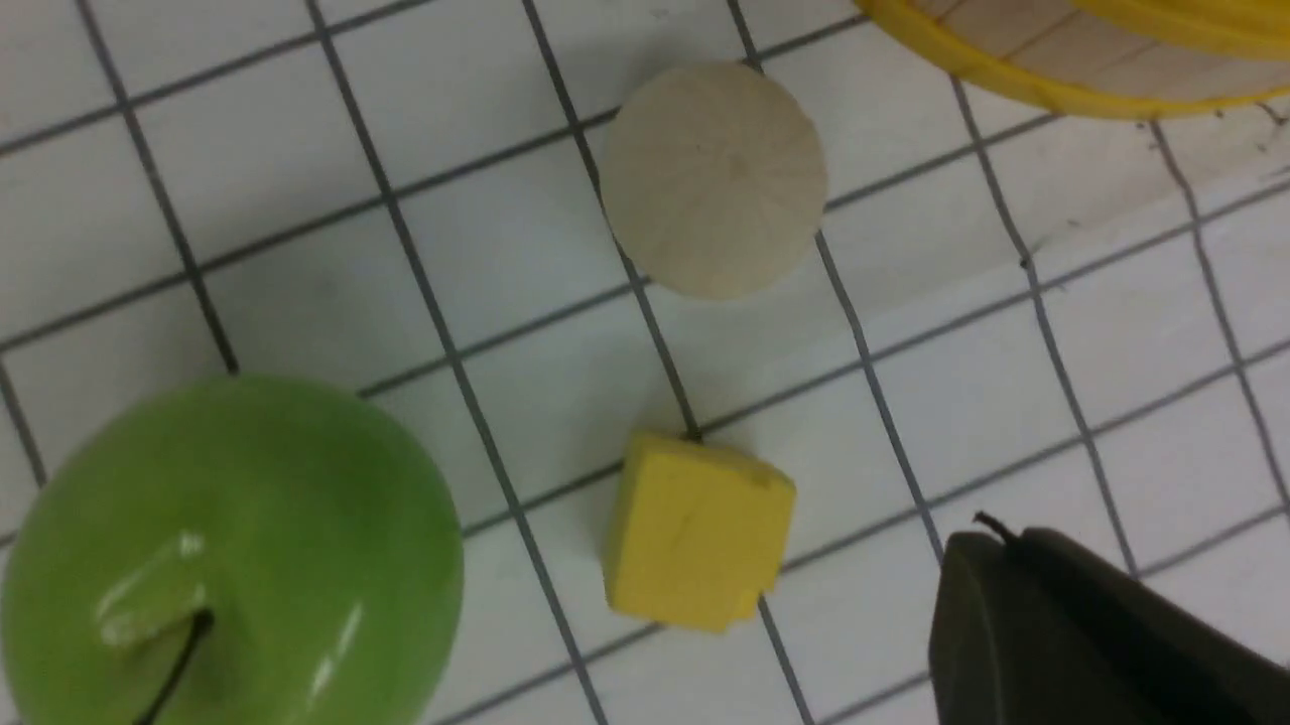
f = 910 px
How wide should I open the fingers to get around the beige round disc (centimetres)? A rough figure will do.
approximately 5 cm
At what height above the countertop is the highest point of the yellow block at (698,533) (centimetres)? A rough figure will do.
approximately 3 cm
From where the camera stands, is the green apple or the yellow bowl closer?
the green apple
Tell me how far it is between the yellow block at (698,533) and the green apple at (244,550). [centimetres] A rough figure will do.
approximately 9 cm
